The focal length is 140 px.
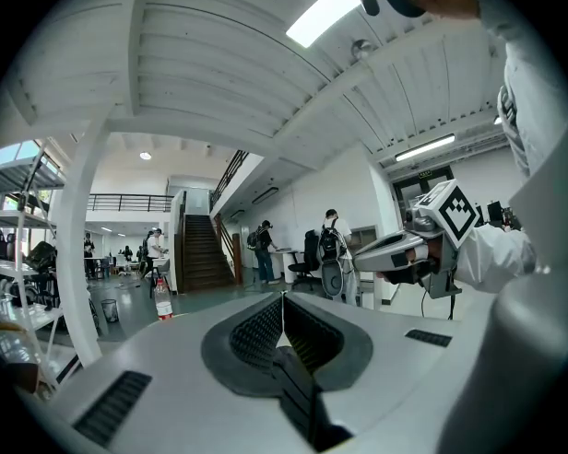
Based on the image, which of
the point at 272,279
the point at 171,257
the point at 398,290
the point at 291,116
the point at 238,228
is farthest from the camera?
the point at 238,228

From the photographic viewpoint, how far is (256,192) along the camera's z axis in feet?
13.675

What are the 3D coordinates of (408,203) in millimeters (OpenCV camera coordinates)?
(3844, -720, 3382)

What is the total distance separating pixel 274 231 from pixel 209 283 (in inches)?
90.05

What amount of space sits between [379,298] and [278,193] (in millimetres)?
3521

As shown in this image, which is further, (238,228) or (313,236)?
(238,228)

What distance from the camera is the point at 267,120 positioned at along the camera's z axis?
1.632m

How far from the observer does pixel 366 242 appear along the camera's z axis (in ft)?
6.717

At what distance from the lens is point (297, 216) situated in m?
3.435

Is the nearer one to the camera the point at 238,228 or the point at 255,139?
the point at 255,139

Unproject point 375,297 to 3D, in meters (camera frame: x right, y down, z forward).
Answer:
(1.319, 1.035, 1.670)

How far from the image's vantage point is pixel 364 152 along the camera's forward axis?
2.084 meters

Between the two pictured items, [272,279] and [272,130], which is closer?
[272,130]

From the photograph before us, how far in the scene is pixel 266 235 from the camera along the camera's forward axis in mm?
3324

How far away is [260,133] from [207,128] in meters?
0.790

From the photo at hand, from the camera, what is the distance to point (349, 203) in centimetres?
234.6

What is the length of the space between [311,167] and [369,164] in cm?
110.7

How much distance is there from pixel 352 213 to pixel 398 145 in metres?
1.796

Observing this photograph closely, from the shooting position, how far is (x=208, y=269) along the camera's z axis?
3475mm

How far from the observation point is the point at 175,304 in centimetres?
193.2

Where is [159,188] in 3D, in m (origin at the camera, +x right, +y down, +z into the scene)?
(-6.276, -1.925, 5.516)

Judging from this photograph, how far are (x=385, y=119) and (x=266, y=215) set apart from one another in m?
3.928

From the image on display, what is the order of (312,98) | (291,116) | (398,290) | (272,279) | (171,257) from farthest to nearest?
(272,279)
(171,257)
(398,290)
(291,116)
(312,98)
